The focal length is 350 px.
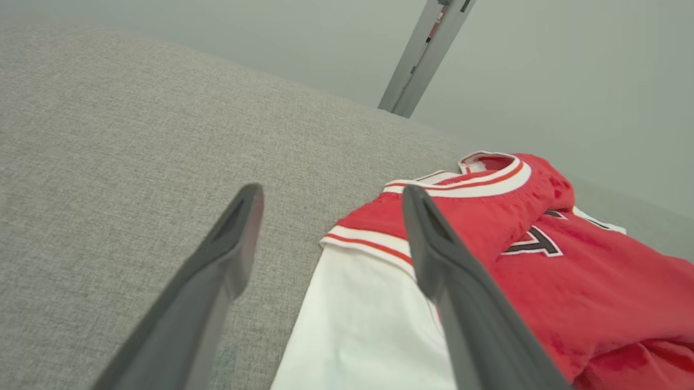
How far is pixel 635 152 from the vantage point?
0.828 m

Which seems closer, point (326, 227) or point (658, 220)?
point (326, 227)

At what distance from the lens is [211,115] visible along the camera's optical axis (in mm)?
264

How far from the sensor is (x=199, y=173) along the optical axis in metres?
0.216

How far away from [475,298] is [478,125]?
2.473 ft

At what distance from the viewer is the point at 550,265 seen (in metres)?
0.235

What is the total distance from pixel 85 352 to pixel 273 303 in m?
0.080

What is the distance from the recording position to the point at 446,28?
62.5 cm

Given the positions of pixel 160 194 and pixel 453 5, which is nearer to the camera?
pixel 160 194

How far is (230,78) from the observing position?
0.334 m

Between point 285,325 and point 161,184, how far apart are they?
0.111 m

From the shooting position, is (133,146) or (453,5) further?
(453,5)

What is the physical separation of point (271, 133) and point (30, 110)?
0.532 ft

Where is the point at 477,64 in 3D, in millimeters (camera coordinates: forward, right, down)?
(672, 253, -254)

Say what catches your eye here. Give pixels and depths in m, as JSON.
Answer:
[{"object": "sleeve", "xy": [365, 352], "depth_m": 0.166}, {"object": "grey post", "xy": [436, 25], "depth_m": 0.625}]

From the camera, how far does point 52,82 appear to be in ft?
0.753

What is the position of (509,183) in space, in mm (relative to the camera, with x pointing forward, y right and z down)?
(254, 116, -9)

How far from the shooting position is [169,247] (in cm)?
17.3
